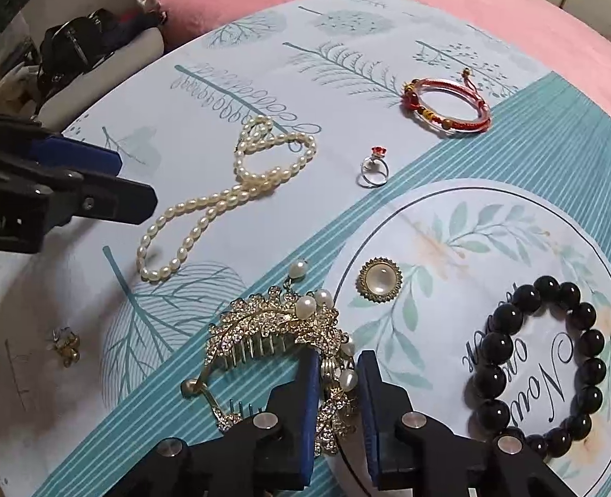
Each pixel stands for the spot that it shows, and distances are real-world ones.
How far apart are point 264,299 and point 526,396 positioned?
13.1cm

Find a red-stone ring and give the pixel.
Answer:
(372, 170)

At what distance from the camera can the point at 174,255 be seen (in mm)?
156

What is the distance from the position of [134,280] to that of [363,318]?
0.399 ft

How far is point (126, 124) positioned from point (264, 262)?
0.618 ft

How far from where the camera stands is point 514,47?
25.6 cm

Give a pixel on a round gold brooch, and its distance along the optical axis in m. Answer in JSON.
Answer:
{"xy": [380, 280], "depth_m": 0.138}

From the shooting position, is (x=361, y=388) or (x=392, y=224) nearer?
(x=361, y=388)

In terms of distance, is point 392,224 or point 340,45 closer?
point 392,224

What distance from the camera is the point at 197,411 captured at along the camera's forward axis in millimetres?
120

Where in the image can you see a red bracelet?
(445, 108)

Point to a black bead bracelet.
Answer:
(542, 368)

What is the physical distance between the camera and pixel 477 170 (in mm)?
166

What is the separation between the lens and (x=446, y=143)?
0.581ft

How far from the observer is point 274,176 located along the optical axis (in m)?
0.163

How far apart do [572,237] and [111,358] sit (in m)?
0.275

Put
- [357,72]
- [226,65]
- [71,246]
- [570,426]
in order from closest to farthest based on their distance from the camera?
[570,426] → [71,246] → [357,72] → [226,65]

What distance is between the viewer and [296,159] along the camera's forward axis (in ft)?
0.580

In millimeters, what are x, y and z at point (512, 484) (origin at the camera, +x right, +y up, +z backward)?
(45, -51, -42)

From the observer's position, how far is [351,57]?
23.0 cm

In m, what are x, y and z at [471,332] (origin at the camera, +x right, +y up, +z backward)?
(0.075, -0.037, -0.125)
